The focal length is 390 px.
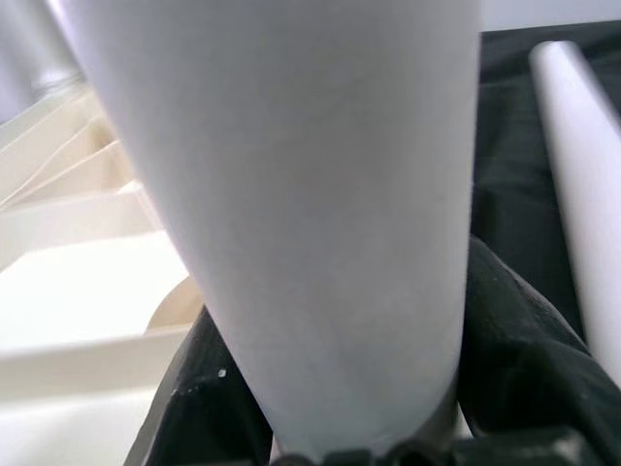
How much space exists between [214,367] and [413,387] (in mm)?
29

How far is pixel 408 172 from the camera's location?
0.048 metres

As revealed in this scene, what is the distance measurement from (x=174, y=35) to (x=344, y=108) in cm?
1.8

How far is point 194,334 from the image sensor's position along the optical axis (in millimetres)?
67

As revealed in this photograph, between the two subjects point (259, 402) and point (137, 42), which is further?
point (259, 402)

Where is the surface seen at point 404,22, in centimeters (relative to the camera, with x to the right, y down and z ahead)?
(0.9, -2.1, 3.9)

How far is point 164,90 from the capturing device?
1.64 inches

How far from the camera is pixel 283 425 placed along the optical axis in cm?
6.1

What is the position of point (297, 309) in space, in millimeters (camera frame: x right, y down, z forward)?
(-2, 10, 51)

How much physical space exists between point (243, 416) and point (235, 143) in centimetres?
4.2

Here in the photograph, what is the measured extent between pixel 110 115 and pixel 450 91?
4.2 cm

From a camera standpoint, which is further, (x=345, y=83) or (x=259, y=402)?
(x=259, y=402)

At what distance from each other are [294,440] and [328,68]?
0.055 meters

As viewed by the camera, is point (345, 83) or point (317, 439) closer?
point (345, 83)

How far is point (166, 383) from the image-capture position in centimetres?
6.0

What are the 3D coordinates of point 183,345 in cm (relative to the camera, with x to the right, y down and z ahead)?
(-2.2, 2.0, 6.7)

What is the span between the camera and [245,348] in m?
0.055

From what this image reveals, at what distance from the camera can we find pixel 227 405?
58mm

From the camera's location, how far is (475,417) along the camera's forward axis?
63 millimetres

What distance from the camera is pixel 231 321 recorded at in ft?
0.176
